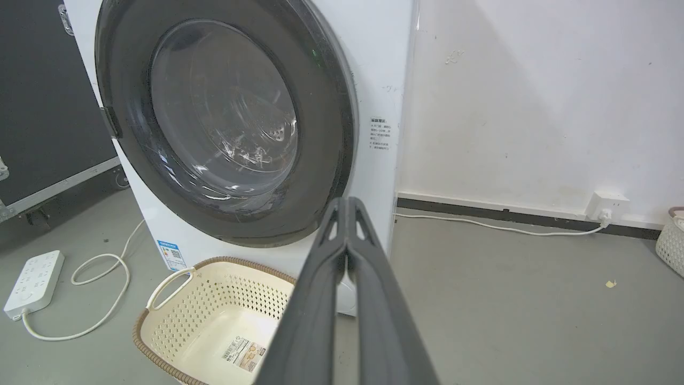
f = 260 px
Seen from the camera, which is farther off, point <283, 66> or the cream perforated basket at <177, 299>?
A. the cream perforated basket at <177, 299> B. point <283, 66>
A.
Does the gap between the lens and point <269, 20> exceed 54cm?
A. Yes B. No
B.
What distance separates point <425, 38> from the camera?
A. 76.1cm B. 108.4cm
A.
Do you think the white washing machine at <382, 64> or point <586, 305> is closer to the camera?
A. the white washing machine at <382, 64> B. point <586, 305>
A.
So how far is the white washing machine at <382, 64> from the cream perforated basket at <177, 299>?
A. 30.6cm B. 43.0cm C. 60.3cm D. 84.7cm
C.
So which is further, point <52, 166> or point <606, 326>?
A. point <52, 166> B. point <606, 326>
A.
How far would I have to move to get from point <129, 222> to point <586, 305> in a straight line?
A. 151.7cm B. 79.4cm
A.
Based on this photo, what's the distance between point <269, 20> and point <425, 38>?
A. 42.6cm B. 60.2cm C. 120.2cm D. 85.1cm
B.
